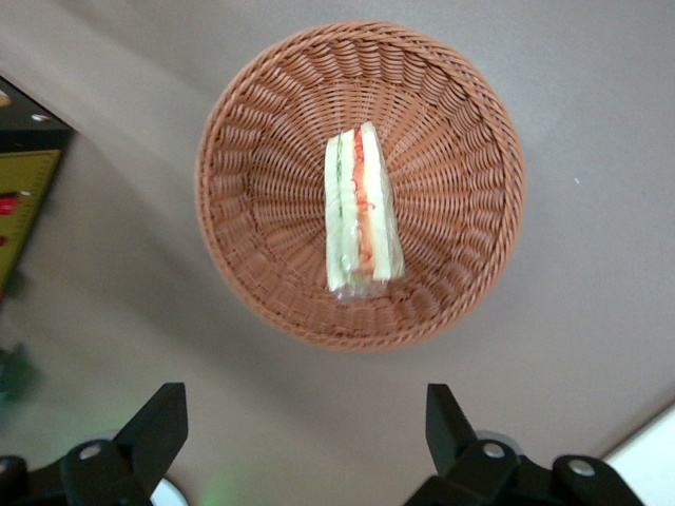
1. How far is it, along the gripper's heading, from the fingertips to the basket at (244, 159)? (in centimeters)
26.2 cm
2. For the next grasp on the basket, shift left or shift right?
Left
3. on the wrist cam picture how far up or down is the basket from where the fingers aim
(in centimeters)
Up by 10.8 cm
